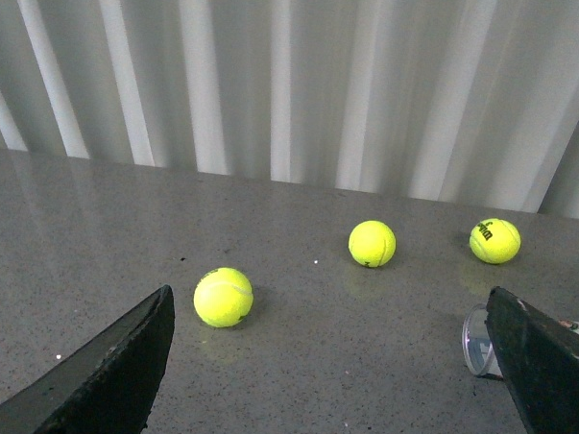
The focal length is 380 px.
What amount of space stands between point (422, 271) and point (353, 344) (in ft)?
0.600

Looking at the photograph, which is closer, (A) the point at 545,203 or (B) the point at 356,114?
(B) the point at 356,114

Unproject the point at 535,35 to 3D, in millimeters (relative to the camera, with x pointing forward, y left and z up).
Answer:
(586, -379, 280)

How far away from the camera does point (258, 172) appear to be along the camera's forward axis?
31.31 inches

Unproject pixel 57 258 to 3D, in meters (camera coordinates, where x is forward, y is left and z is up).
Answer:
(0.544, 0.331, -0.060)

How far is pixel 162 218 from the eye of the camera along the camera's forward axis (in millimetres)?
644

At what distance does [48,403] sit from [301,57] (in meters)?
0.658

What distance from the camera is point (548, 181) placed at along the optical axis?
69.3 centimetres

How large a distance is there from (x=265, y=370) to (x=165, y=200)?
409mm

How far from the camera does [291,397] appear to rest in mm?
373

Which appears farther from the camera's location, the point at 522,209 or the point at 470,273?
the point at 522,209

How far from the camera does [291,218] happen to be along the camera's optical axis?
2.165 ft

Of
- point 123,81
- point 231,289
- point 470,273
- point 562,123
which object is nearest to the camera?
point 231,289

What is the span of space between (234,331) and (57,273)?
27.0 centimetres

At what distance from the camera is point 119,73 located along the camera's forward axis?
0.713m

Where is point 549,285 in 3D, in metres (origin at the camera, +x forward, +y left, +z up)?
(0.543, -0.375, -0.099)

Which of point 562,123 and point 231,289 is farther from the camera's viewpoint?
point 562,123

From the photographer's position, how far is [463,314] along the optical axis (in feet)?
1.587

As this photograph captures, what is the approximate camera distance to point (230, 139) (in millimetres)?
759

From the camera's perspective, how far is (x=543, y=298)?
20.49 inches

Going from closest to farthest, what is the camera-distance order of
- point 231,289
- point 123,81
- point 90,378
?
1. point 90,378
2. point 231,289
3. point 123,81

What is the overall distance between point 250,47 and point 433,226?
446 millimetres

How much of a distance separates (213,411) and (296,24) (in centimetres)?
56.2
